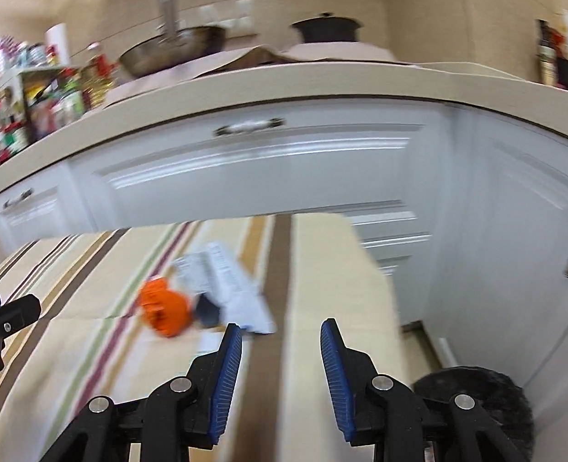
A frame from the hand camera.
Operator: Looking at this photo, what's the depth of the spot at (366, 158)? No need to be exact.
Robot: 51 centimeters
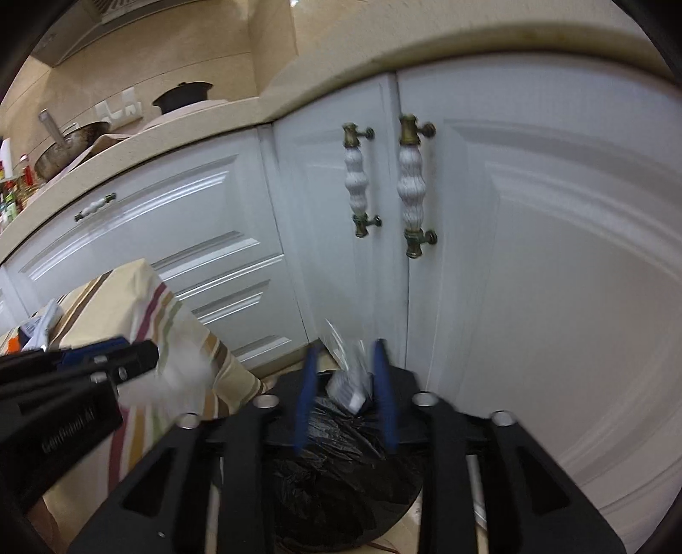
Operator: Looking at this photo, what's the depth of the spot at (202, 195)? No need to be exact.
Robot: 47 centimeters
